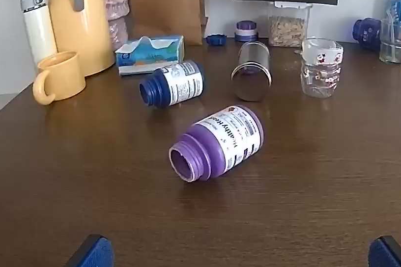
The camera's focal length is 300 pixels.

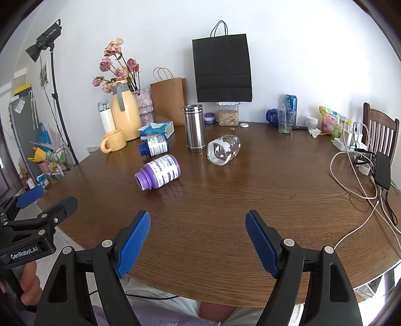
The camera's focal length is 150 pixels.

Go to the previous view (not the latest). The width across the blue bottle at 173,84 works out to 2.4 inches.
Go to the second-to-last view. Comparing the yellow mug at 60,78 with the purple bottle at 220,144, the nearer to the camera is the purple bottle.
